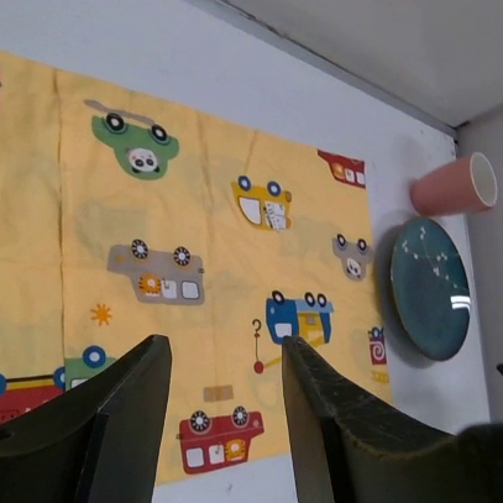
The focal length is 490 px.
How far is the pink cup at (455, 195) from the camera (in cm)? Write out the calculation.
Actual size: about 7.6 cm
Edges: (445, 165), (461, 213)
Size in pixels = sqrt((461 - 445)^2 + (213 - 165)^2) = 51 px
Depth = focal length * actual size / size in pixels = 490 * 7.6 / 51 = 73.0 cm
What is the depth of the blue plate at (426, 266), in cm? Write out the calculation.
Actual size: about 21.4 cm
Edges: (416, 218), (444, 360)
Size in pixels = sqrt((444 - 416)^2 + (360 - 218)^2) = 145 px
Depth = focal length * actual size / size in pixels = 490 * 21.4 / 145 = 72.3 cm
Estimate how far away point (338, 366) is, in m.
0.589
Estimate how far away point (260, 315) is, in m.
0.521
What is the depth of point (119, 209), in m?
0.434
